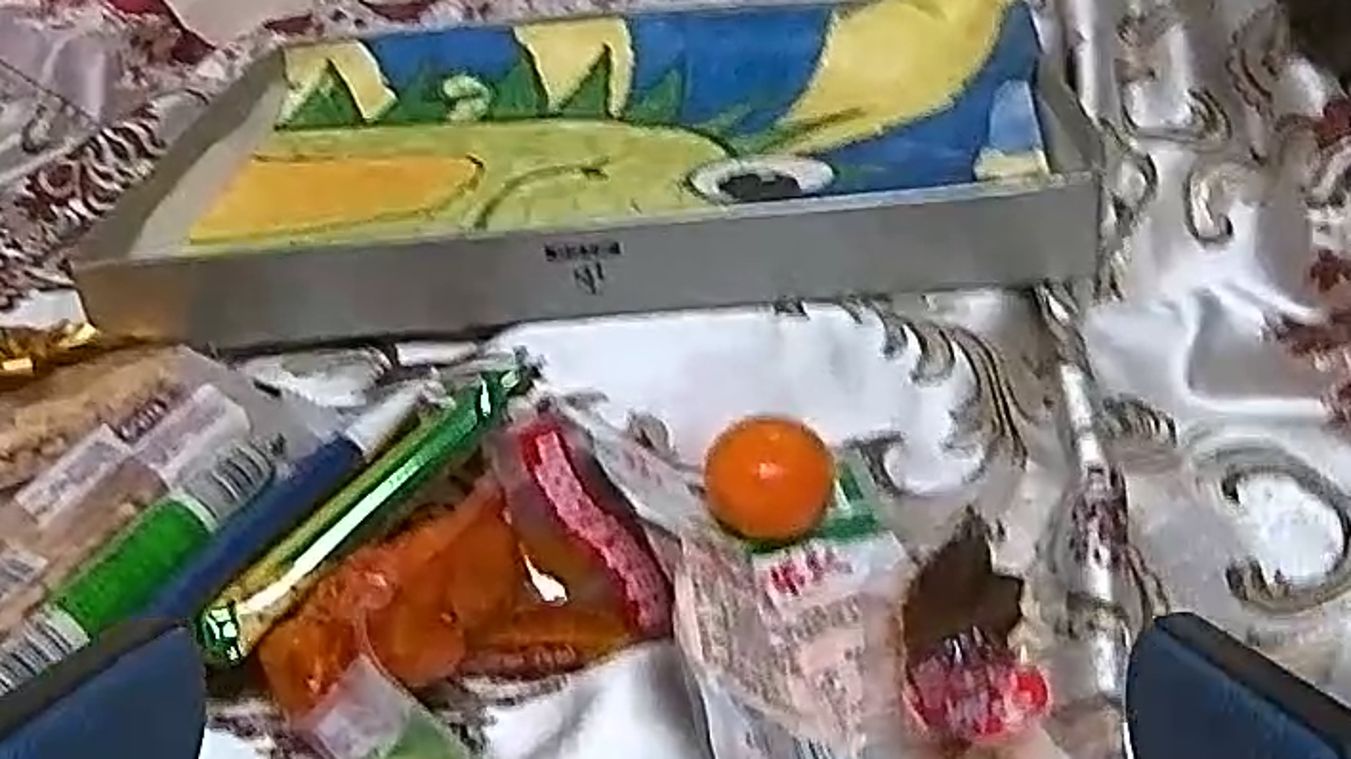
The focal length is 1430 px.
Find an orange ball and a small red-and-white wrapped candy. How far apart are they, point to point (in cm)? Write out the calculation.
Orange ball: at (768, 468), depth ~ 36.3 cm
Small red-and-white wrapped candy: at (974, 676), depth ~ 28.6 cm
Gap across the image ~ 5.2 cm
Depth gap = 36.3 - 28.6 = 7.7 cm
Straight-line distance = sqrt(gap across the image**2 + depth gap**2) = sqrt(5.2**2 + 7.7**2) = 9.3 cm
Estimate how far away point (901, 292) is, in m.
0.453
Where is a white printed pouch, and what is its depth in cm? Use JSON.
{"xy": [804, 664], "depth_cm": 31.7}
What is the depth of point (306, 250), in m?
0.457
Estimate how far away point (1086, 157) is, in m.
0.473
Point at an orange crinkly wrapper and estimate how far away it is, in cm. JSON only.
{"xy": [457, 592], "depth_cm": 30.6}
